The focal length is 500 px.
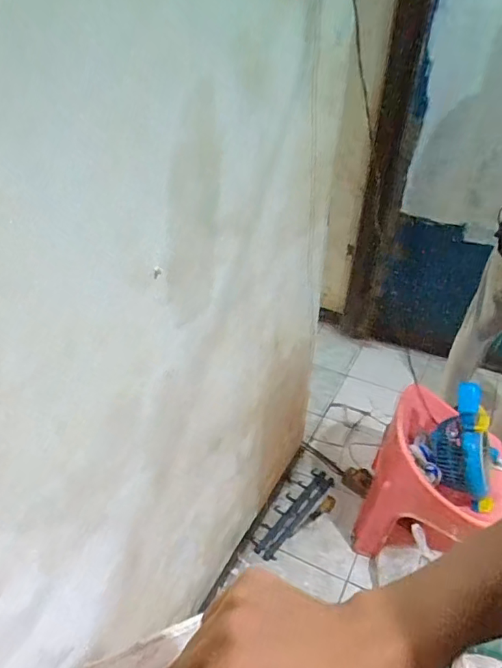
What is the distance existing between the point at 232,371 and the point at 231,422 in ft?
0.406

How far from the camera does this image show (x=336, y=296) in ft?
8.611

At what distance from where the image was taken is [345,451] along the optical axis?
6.133 feet

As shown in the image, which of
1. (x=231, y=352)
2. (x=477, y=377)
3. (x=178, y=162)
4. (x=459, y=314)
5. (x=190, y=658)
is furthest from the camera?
(x=459, y=314)

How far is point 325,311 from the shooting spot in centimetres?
279.1

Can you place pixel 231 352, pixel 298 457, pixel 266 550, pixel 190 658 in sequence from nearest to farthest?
pixel 190 658, pixel 231 352, pixel 266 550, pixel 298 457

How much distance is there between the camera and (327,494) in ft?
5.583

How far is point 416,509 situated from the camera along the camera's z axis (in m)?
1.512

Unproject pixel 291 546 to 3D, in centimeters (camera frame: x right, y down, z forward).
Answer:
(12.7, 66.1, 155.8)

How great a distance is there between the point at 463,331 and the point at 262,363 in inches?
43.83

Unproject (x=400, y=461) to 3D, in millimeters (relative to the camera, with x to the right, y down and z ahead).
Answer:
(437, 373, 1466)

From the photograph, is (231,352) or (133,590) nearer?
(133,590)

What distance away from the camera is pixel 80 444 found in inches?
25.48

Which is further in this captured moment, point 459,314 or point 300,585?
point 459,314

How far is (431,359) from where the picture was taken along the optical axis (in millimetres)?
2505

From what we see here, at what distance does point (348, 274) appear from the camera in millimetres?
2414

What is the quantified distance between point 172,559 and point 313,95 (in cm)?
106.6

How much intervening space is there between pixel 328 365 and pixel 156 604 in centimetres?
142.7

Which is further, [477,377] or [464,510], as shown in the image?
[477,377]

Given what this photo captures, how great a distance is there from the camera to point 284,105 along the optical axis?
43.97 inches

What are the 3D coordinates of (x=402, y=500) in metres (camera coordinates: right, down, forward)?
(0.456, 0.502, 1.509)

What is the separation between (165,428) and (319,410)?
4.022 feet

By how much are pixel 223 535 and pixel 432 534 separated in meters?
0.642
